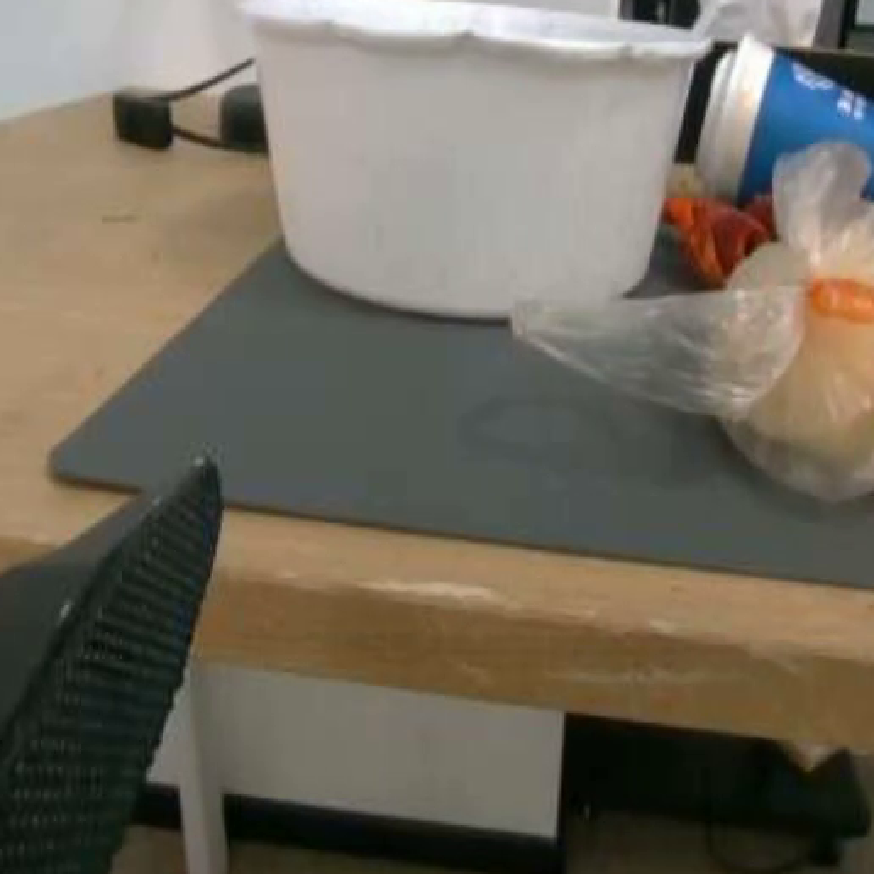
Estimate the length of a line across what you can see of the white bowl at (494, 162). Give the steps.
Actual size ~ 17.8 cm
Opposite edges: (269, 141), (664, 178)
Size in the image = sqrt((664 - 269)**2 + (178 - 141)**2) = 397 px
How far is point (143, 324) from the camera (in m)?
0.347
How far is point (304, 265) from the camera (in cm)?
39.0
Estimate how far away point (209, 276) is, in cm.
39.9
